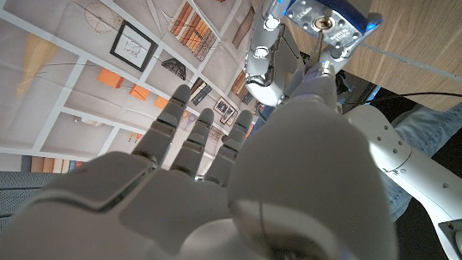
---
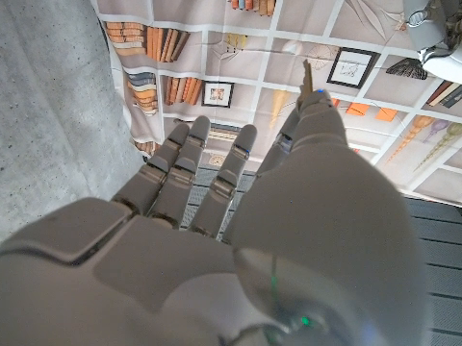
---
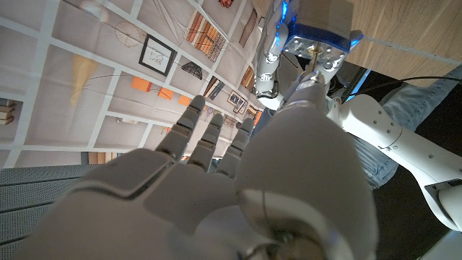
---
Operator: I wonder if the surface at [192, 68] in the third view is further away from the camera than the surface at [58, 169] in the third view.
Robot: No.
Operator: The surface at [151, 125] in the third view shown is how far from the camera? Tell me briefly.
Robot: Around 70.9 centimetres.
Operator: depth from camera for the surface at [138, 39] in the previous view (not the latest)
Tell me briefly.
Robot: Approximately 69.2 centimetres.
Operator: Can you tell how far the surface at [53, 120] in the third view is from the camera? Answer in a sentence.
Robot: It's about 49.0 centimetres away.
